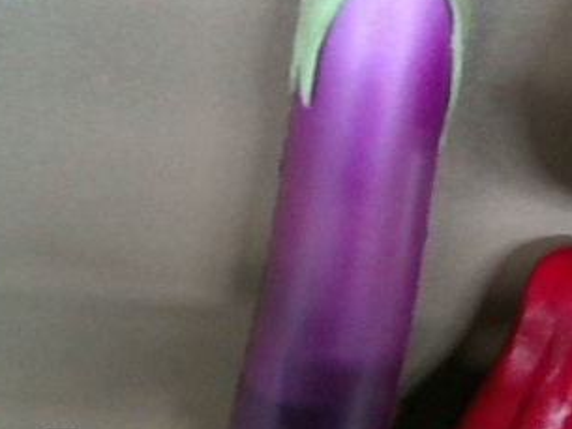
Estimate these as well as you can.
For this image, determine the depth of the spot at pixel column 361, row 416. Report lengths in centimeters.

17.0 centimeters

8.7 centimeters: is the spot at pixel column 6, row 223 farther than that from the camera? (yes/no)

yes

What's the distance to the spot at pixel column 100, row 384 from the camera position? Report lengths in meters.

0.211 meters

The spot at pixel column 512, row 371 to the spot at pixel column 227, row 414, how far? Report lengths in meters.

0.082 meters

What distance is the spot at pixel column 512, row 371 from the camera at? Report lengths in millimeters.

179 millimeters

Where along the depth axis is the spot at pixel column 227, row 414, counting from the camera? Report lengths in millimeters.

212 millimeters

